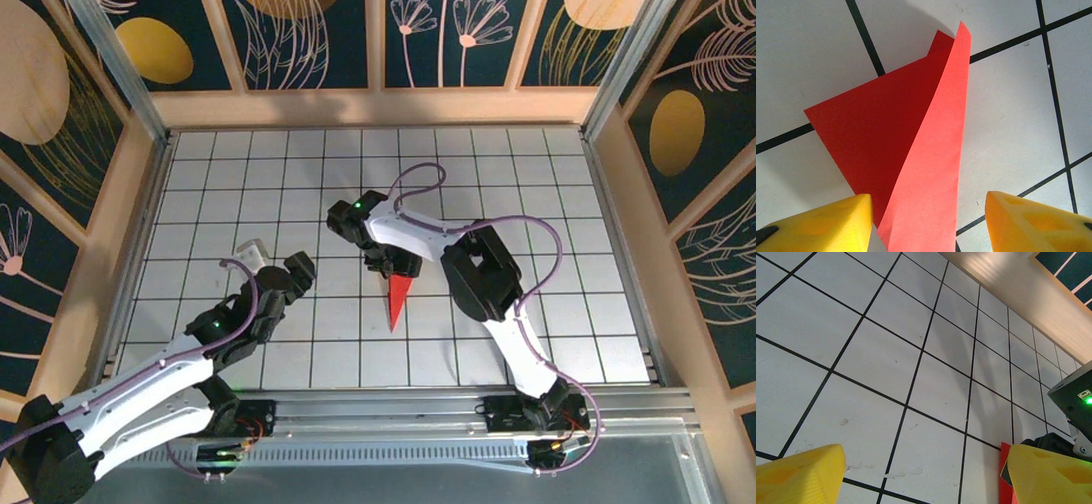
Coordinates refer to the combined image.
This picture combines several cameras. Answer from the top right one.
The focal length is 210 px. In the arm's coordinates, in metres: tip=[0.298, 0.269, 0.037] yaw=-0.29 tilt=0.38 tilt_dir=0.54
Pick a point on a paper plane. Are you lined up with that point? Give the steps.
Paper plane: pixel (887, 131)
Going straight down, the gripper lands at: (920, 189)
Error right in the image: about -0.015 m
Error up in the image: about 0.030 m
Image right, in the arm's axes = (cos(yaw), sin(yaw)) = (cos(-0.29), sin(-0.29)) = (0.958, -0.286)
Image up, in the arm's axes = (-sin(yaw), cos(yaw)) = (0.286, 0.958)
Move = error right * image right + error up * image up = -0.015 * (0.958, -0.286) + 0.030 * (0.286, 0.958) = (-0.006, 0.033) m
Goal = tip + move = (0.298, 0.269) + (-0.006, 0.033) = (0.292, 0.302) m
Distance to move = sqrt((-0.006)^2 + 0.033^2) = 0.034 m
Lined up (within 0.02 m)? 0.034 >= 0.02, so no
